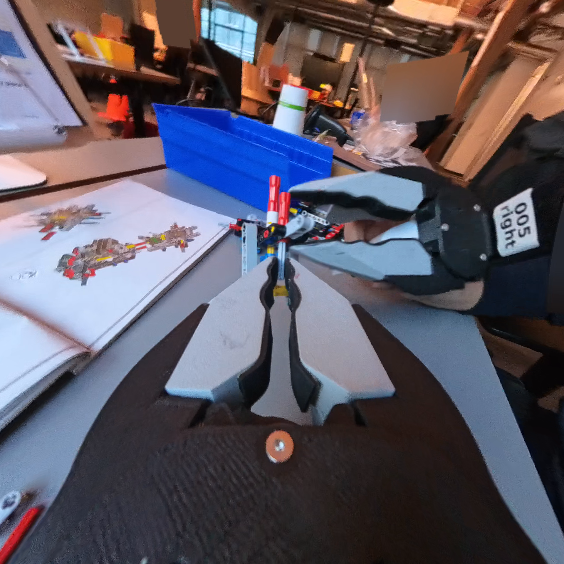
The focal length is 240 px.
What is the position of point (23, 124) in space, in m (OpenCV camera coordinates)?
(-0.286, -0.174, 0.262)

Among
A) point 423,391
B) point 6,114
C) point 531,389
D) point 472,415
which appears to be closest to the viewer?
point 423,391

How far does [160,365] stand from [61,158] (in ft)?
1.706

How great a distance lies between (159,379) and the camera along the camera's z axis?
6.7 cm

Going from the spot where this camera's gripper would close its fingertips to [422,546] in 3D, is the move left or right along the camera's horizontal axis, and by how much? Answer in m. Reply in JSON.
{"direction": "right", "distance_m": 0.023}

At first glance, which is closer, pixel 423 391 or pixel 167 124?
pixel 423 391

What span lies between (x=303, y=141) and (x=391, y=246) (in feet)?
1.483

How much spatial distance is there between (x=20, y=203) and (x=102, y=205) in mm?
82

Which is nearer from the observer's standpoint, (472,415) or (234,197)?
(472,415)

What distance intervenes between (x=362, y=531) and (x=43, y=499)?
0.530 feet

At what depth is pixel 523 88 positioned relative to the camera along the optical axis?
15.035ft

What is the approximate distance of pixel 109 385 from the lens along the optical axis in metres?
0.158

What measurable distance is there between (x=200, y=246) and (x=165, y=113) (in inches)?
11.43

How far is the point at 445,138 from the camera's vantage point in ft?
11.152

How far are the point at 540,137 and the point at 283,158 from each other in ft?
3.599

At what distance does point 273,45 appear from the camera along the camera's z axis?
279.5 cm

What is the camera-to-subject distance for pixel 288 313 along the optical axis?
247 millimetres

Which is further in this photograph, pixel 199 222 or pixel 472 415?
pixel 199 222

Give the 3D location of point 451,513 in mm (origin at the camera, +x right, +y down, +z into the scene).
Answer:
(30, 40, 41)

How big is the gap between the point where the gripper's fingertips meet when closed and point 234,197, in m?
0.333

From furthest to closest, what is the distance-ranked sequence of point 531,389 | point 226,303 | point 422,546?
point 531,389, point 226,303, point 422,546

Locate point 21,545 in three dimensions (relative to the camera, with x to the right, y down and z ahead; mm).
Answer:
(-114, 115, 103)

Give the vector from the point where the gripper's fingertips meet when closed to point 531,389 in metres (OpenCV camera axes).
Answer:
(0.441, 0.204, 0.265)

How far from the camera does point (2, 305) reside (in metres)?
0.163

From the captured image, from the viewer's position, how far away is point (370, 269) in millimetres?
155

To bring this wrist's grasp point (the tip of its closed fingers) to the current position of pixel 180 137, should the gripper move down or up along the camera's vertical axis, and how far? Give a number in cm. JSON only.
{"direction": "up", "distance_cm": 24.2}

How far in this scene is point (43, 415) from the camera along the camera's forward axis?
5.44 inches
